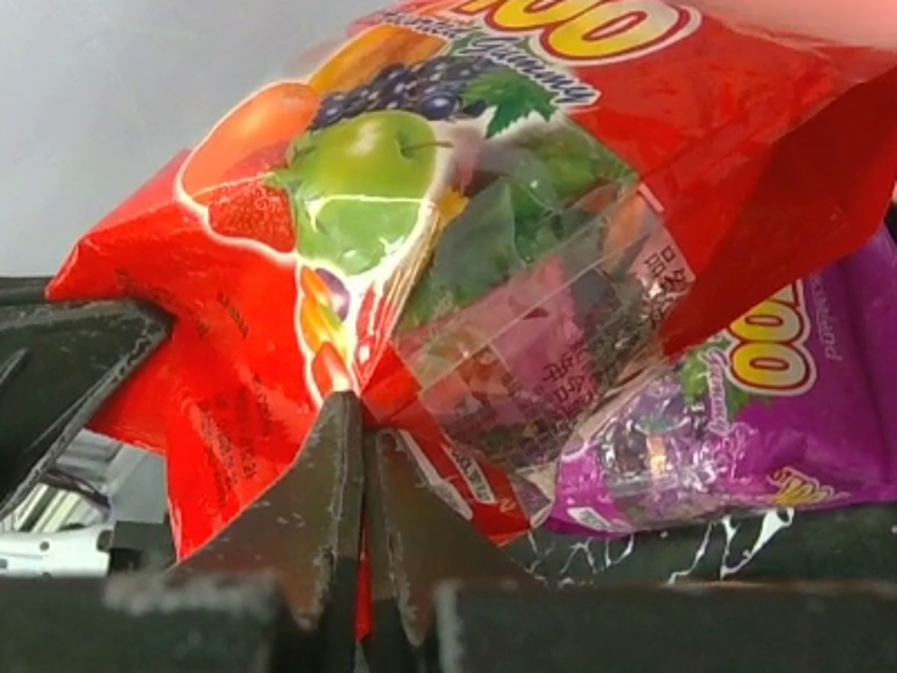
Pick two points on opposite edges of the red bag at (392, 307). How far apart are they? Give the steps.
Real span ≈ 15.8 cm
Edge pixels: (171, 495), (728, 24)
Apparent span = √((728 − 171)² + (495 − 24)²) = 729 px
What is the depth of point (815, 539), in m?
0.36
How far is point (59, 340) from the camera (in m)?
0.22
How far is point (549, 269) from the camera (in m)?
0.14
